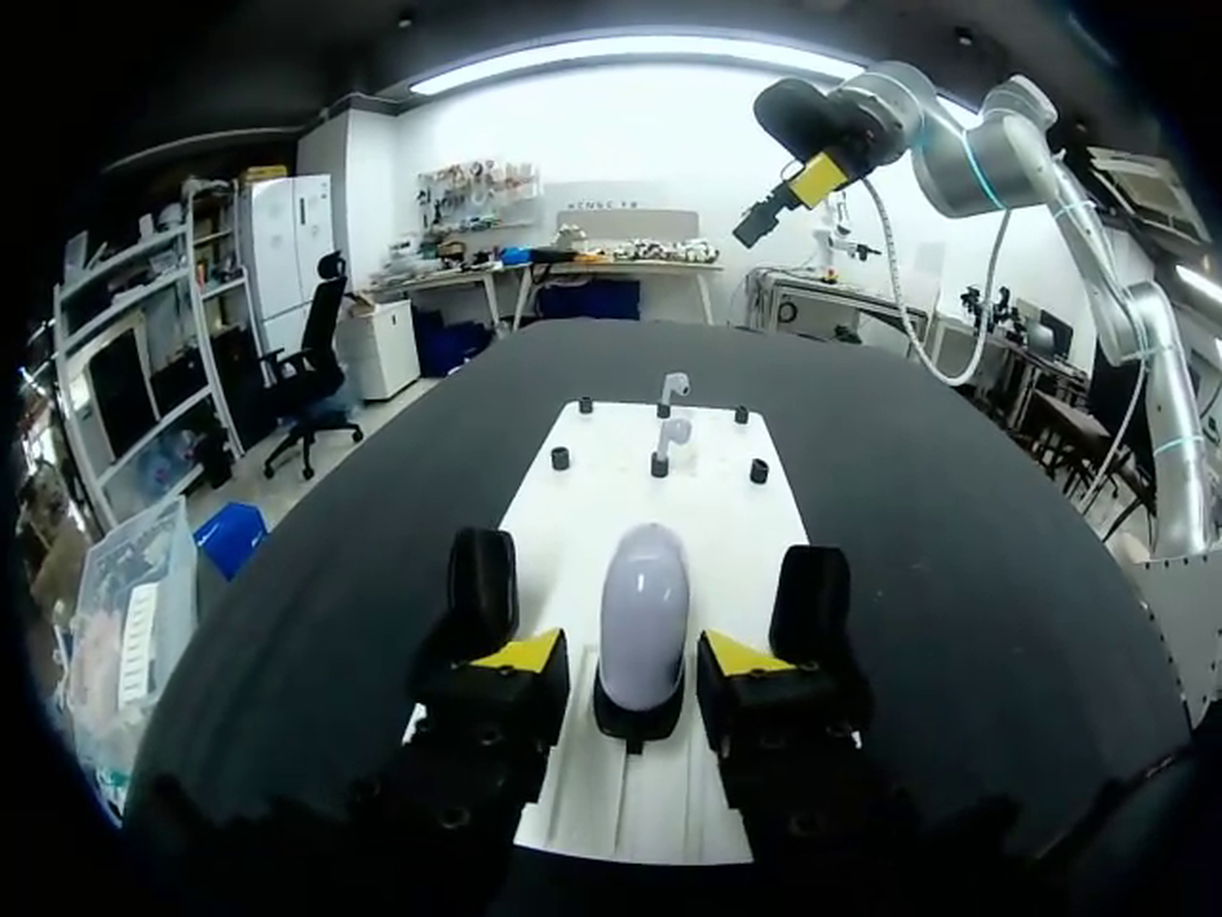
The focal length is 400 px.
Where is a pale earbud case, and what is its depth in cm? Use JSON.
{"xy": [646, 602], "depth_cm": 9.3}
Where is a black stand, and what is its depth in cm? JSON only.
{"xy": [638, 723], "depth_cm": 9.7}
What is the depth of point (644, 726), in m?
0.097
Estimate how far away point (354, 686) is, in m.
0.122
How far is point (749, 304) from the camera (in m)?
2.603
